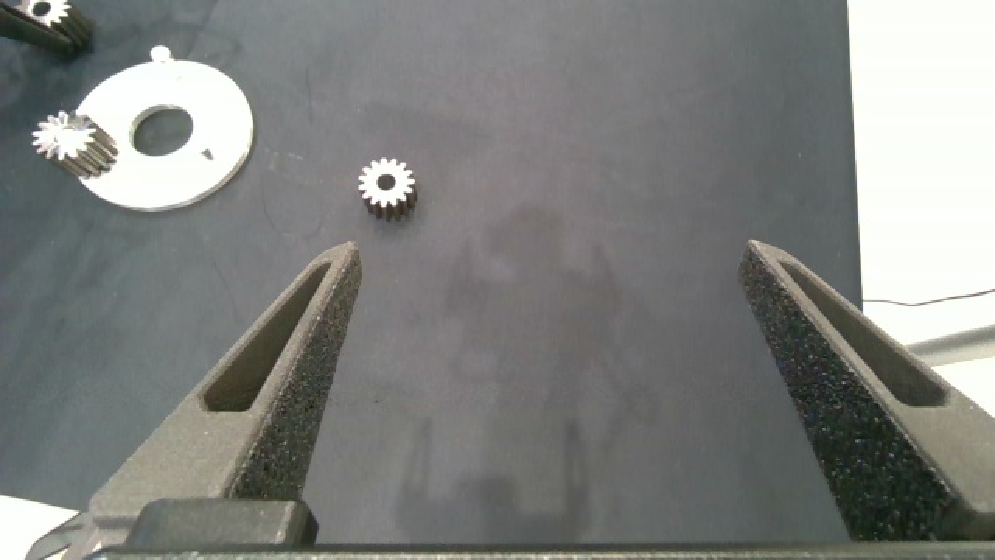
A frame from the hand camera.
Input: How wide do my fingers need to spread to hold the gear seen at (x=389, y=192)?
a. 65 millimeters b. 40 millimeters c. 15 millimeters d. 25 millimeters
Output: b
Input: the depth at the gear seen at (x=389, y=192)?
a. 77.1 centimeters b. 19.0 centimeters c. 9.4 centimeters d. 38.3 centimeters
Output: d
